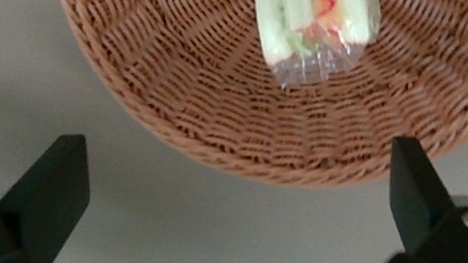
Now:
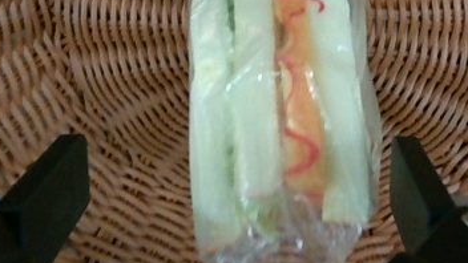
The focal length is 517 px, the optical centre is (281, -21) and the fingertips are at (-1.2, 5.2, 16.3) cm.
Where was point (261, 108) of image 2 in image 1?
out of view
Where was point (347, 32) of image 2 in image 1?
out of view
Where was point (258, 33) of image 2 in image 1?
out of view
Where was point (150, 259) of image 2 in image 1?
[224, 128]
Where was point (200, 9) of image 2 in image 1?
out of view
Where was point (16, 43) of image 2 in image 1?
out of view
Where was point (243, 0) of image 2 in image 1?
out of view
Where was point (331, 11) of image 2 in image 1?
out of view
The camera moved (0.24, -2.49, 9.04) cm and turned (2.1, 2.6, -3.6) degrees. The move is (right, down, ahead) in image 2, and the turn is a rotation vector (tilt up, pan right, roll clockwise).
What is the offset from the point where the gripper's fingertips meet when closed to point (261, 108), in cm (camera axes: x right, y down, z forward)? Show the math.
Match in image 1: out of view, so can't triangulate
Depth ≈ 13.6 cm
Right of the camera = (x − centre x) × depth ÷ focal length = (261 − 281) × 13.6 ÷ 517 = -0.5 cm
Down from the camera = (y − centre y) × depth ÷ focal length = (108 − (-21)) × 13.6 ÷ 517 = 3.4 cm
From the fingertips = (right, down, depth) − fingertips = (-0.5, 3.4, 13.6) − (-1.2, 5.2, 16.3) = (0.7, -1.8, -2.7) cm
If I closed now, would that point be between the fingertips? no
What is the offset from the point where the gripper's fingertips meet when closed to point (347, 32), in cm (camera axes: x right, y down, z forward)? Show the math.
Match in image 1: out of view, so can't triangulate
Depth ≈ 14.6 cm
Right of the camera = (x − centre x) × depth ÷ focal length = (347 − 281) × 14.6 ÷ 517 = 1.9 cm
Down from the camera = (y − centre y) × depth ÷ focal length = (32 − (-21)) × 14.6 ÷ 517 = 1.5 cm
From the fingertips = (right, down, depth) − fingertips = (1.9, 1.5, 14.6) − (-1.2, 5.2, 16.3) = (3.1, -3.7, -1.7) cm
If I closed now, would that point be between the fingertips? no
